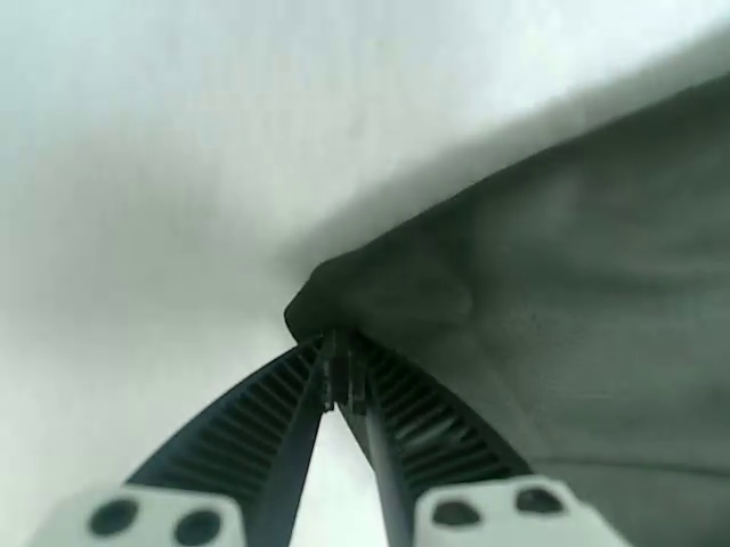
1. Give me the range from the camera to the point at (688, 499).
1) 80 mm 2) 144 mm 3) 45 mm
2)
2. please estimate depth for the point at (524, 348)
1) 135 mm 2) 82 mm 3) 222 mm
1)
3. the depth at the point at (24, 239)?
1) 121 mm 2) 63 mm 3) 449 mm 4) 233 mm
1)
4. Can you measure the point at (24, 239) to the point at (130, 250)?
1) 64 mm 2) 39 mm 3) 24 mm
3)
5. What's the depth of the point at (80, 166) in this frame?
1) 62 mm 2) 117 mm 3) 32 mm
2)
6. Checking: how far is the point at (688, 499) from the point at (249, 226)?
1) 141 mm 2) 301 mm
1)
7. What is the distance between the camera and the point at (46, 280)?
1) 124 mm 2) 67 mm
1)
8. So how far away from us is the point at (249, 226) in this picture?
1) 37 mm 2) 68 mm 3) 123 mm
3)
